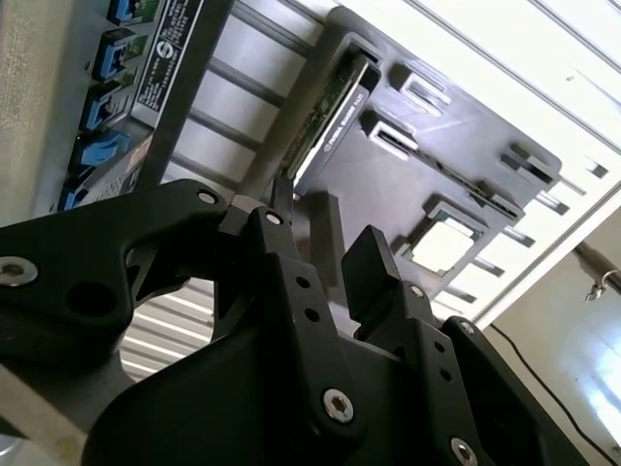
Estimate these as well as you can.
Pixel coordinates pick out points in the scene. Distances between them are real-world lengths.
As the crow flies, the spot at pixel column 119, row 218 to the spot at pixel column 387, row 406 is 7 centimeters.
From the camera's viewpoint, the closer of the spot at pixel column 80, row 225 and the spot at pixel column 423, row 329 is the spot at pixel column 80, row 225.
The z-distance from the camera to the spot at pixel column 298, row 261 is 9 centimeters.
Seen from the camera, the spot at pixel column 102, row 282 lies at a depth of 7 centimeters.
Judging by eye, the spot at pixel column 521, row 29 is 26 centimeters from the camera.
